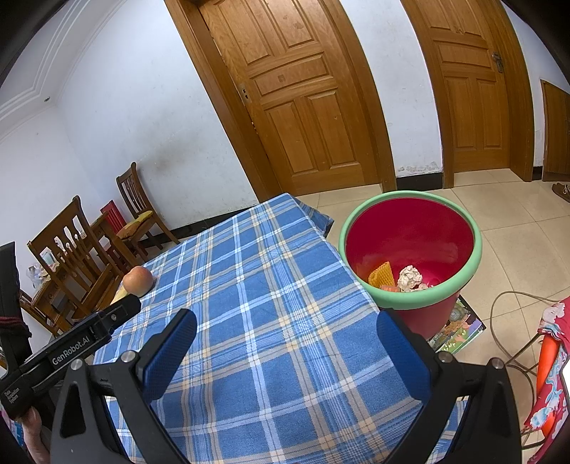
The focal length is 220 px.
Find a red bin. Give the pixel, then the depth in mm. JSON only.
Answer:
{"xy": [460, 286], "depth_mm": 206}

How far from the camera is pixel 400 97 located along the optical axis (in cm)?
89.4

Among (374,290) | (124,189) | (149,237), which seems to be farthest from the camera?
(149,237)

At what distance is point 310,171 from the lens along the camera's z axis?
1.592 meters

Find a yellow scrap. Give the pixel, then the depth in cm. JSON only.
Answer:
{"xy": [381, 275], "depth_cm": 46.1}

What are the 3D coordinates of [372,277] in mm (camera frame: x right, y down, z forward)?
(197, 67, 463)

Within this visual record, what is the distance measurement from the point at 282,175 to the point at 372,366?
164.6 cm

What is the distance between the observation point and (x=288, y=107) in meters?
1.293

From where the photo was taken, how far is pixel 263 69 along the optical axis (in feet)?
3.697

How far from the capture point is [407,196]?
37.4cm

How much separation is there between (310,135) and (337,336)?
1.490 meters

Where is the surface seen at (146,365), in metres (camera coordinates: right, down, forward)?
(-0.053, 0.045, 0.062)

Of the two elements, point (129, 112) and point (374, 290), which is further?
point (129, 112)

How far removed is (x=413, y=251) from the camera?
1.477 ft

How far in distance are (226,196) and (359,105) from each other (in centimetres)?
118.5

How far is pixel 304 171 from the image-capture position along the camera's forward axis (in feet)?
5.272

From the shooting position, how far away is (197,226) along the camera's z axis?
1909mm

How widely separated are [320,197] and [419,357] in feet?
5.310
